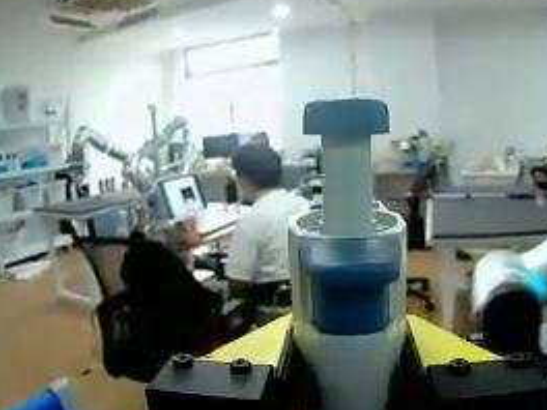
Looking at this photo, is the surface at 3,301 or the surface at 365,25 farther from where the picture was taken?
The surface at 365,25
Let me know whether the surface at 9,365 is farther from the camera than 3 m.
No
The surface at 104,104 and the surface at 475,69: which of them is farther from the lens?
The surface at 104,104
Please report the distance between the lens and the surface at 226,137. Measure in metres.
Roughly 5.83 m
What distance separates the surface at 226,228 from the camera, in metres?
Roughly 2.30 m
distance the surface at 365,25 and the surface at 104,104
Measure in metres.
Roughly 3.48 m
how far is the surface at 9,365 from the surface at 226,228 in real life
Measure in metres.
Roughly 1.63 m
